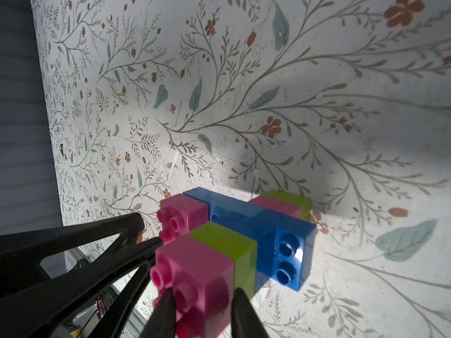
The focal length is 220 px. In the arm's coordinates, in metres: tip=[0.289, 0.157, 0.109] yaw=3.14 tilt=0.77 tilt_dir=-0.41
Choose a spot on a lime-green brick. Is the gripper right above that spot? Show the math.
Lime-green brick: pixel (298, 200)
Going straight down, the gripper lands at: (208, 299)
Gap right in the picture ≈ 0.003 m
Gap up in the picture ≈ 0.022 m
Picture right, in the arm's axes = (cos(yaw), sin(yaw)) = (cos(3.14), sin(3.14)) = (-1.000, 0.002)
Picture up, in the arm's axes = (-sin(yaw), cos(yaw)) = (-0.002, -1.000)
Move = gap right × picture right + gap up × picture up = 0.003 × (-1.000, 0.002) + 0.022 × (-0.002, -1.000) = (-0.003, -0.022) m
New position = tip + move = (0.289, 0.157) + (-0.003, -0.022) = (0.286, 0.135) m
Distance to move = √((-0.003)² + (-0.022)²) = 0.022 m
Lined up (within 0.02 m)? 0.022 ≥ 0.02, so no
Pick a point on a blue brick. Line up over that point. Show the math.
Blue brick: pixel (223, 205)
Going straight down, the gripper lands at: (208, 299)
Gap right in the picture ≈ -0.031 m (as if seen from straight overhead; perspective puts the point's pixel right of the landing spot)
Gap up in the picture ≈ 0.023 m
Picture right, in the arm's axes = (cos(yaw), sin(yaw)) = (cos(3.14), sin(3.14)) = (-1.000, 0.002)
Picture up, in the arm's axes = (-sin(yaw), cos(yaw)) = (-0.002, -1.000)
Move = gap right × picture right + gap up × picture up = -0.031 × (-1.000, 0.002) + 0.023 × (-0.002, -1.000) = (0.031, -0.023) m
New position = tip + move = (0.289, 0.157) + (0.031, -0.023) = (0.320, 0.134) m
Distance to move = √(0.031² + (-0.023)²) = 0.039 m
Lined up already (within 0.02 m)? 0.039 ≥ 0.02, so no
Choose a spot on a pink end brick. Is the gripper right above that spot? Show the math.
Pink end brick: pixel (193, 269)
Going straight down, the gripper lands at: (208, 299)
Gap right in the picture ≈ -0.002 m
Gap up in the picture ≈ 0.017 m
Picture right, in the arm's axes = (cos(yaw), sin(yaw)) = (cos(3.14), sin(3.14)) = (-1.000, 0.002)
Picture up, in the arm's axes = (-sin(yaw), cos(yaw)) = (-0.002, -1.000)
Move = gap right × picture right + gap up × picture up = -0.002 × (-1.000, 0.002) + 0.017 × (-0.002, -1.000) = (0.002, -0.017) m
New position = tip + move = (0.289, 0.157) + (0.002, -0.017) = (0.291, 0.140) m
Distance to move = √(0.002² + (-0.017)²) = 0.017 m
Lined up (within 0.02 m)? 0.017 < 0.02, so yes
